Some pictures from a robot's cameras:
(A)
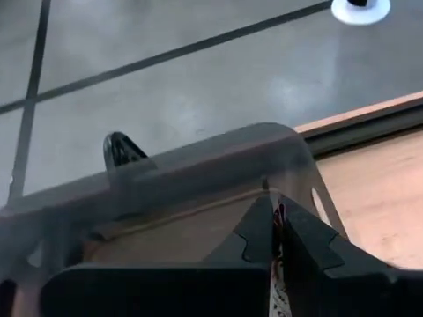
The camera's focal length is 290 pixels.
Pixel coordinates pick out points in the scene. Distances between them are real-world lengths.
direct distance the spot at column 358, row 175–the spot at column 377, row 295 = 0.21 meters
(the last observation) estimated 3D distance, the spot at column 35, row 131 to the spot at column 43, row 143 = 0.11 meters
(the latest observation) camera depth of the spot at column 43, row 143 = 1.52 meters
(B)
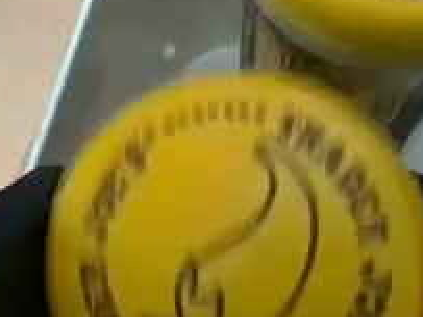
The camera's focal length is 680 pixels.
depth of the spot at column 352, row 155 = 0.08 meters
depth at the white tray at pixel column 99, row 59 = 0.14 meters
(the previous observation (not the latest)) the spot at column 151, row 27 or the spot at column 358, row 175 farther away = the spot at column 151, row 27
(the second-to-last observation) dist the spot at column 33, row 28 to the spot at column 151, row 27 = 0.89 meters
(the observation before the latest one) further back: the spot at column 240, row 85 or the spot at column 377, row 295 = the spot at column 240, row 85
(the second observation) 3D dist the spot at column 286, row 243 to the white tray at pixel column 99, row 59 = 0.08 meters
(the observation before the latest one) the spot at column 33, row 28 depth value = 2.05 meters
